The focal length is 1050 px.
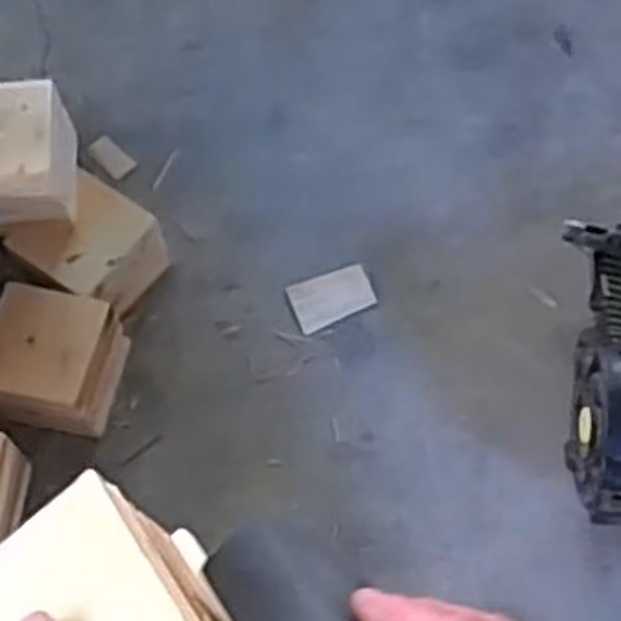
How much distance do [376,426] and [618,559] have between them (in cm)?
22.5

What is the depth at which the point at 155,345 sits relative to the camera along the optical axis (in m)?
0.932

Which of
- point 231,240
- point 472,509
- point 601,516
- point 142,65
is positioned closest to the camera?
point 601,516

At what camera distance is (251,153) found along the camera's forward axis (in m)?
1.015

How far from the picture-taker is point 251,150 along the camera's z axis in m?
1.016

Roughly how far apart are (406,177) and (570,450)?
0.990 feet

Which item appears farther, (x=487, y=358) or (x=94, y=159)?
(x=94, y=159)

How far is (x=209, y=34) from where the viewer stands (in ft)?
3.605

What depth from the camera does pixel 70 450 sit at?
0.868m

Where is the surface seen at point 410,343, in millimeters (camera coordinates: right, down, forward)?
(89, 30, 930)

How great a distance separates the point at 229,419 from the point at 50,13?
20.18 inches

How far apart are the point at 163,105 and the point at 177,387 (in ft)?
1.016

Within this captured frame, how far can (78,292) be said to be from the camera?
0.877 m

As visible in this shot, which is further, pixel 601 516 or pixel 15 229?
pixel 15 229

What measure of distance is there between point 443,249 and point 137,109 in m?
0.340

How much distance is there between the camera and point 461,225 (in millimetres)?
972

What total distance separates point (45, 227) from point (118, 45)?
278 millimetres

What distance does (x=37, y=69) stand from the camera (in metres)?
1.100

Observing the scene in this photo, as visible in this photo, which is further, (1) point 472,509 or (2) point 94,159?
(2) point 94,159

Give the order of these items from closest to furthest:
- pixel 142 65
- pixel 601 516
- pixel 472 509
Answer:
1. pixel 601 516
2. pixel 472 509
3. pixel 142 65

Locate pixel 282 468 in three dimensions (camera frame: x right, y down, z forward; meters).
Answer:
(-0.023, 0.133, 0.870)

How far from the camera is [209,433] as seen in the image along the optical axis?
88.8 cm

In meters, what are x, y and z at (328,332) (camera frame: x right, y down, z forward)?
(0.016, 0.020, 0.927)
